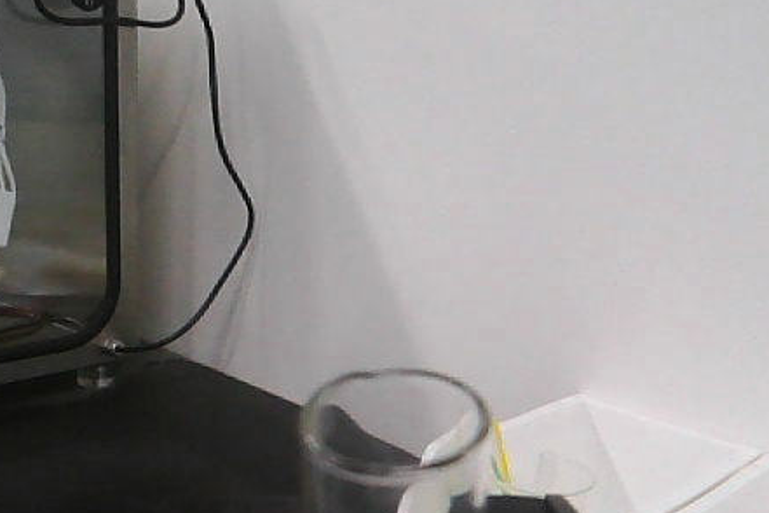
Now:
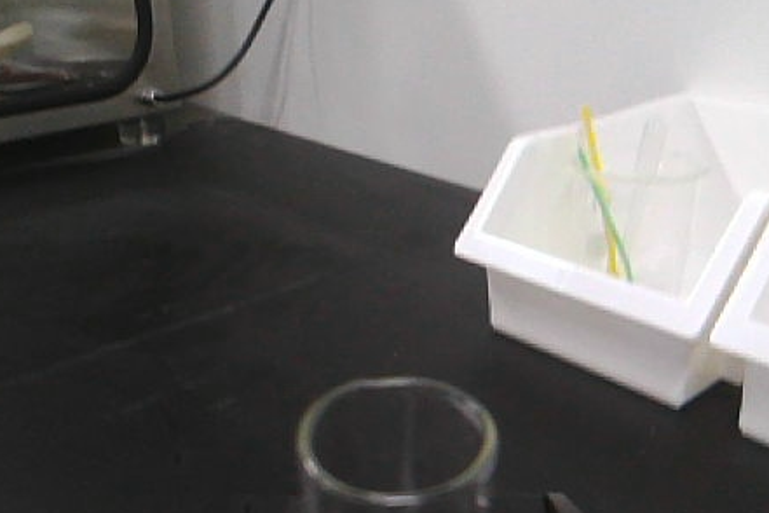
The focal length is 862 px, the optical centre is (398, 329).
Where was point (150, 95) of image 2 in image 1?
[112, 345]
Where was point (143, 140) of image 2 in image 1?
[100, 382]
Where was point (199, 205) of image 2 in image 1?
[152, 459]
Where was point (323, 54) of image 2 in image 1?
[272, 317]
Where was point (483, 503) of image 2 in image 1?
on the gripper
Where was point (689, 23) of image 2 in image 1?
[583, 340]
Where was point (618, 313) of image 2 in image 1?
out of view
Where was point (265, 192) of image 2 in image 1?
[214, 447]
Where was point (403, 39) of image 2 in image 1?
[345, 315]
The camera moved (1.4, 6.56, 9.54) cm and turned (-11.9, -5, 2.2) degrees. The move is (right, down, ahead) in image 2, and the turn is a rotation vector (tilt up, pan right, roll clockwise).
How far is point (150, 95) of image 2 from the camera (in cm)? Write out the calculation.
Match in image 1: (112, 345)
Lens distortion: small
Without the rotation = (112, 345) rotated by (11.9, 5, -2.2) degrees = (187, 175)
Shift in y = 175 - 95 = 80 px
Pixels from centre = 175 - 329 = -154 px
Depth = (focal length * move down - pixels from centre * move ahead) / shift = (862 * 6.56 - (-154) * 9.54) / 80 = (5654.72 - (-1469.16)) / 80 = 7123.88 / 80 = 89.0 cm
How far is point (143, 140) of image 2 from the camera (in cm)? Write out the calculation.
Match in image 1: (100, 382)
Lens distortion: small
Without the rotation = (100, 382) rotated by (11.9, 5, -2.2) degrees = (179, 213)
Shift in y = 213 - 140 = 73 px
Pixels from centre = 213 - 329 = -116 px
Depth = (focal length * move down - pixels from centre * move ahead) / shift = (862 * 6.56 - (-116) * 9.54) / 73 = (5654.72 - (-1106.64)) / 73 = 6761.36 / 73 = 92.6 cm
